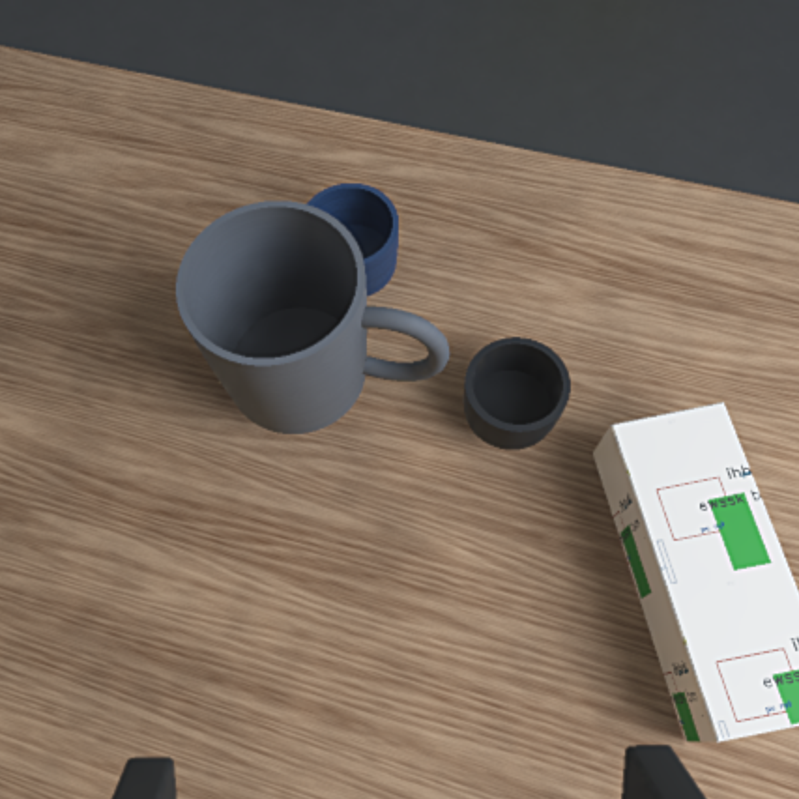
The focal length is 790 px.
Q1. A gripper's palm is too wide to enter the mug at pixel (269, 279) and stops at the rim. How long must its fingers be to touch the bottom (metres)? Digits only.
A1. 0.084

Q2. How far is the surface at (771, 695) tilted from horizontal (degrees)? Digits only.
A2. 0

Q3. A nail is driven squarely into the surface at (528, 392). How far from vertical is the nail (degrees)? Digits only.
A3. 0

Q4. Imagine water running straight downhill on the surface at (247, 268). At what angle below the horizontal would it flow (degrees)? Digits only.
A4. 88

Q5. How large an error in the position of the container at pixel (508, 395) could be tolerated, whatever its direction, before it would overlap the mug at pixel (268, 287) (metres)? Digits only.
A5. 0.013

